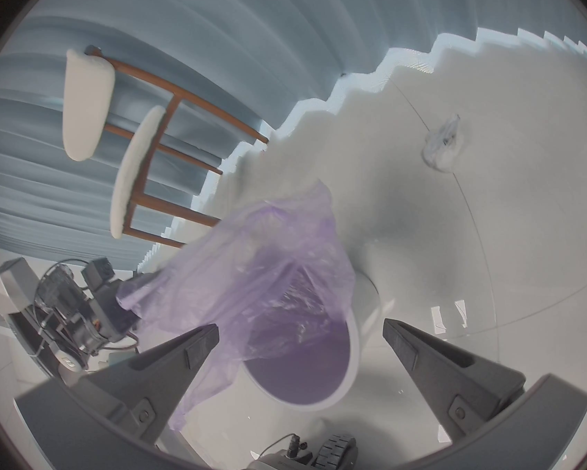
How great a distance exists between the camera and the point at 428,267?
30.8cm

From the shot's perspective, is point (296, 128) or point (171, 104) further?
point (296, 128)

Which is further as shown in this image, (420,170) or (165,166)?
(165,166)

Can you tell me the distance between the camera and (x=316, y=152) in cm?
53.9

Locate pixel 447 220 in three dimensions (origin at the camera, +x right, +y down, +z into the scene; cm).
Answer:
(31.8, -3.2, 29.5)

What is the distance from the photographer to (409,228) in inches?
13.60

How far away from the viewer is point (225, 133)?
0.725m

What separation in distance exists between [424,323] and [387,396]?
0.656 ft

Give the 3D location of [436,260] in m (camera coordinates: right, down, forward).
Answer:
(0.291, 0.051, 0.299)

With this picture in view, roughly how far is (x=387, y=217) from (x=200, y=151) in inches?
32.65

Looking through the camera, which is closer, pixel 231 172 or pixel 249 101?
pixel 249 101

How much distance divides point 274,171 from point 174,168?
54.8 centimetres

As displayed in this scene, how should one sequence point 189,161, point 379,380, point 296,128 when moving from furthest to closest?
1. point 189,161
2. point 296,128
3. point 379,380

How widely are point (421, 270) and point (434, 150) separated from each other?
0.255 meters

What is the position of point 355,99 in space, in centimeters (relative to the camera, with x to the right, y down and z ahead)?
(19.4, -43.7, 47.8)

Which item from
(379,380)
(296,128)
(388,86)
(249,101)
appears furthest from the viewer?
(296,128)

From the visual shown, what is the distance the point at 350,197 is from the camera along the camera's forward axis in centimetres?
44.6

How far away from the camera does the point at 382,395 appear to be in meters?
0.297

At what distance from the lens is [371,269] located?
383mm

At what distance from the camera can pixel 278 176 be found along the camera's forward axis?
2.054 ft

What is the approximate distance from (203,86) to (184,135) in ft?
0.825

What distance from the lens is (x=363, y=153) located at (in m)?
0.440

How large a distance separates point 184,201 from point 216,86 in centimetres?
64.8
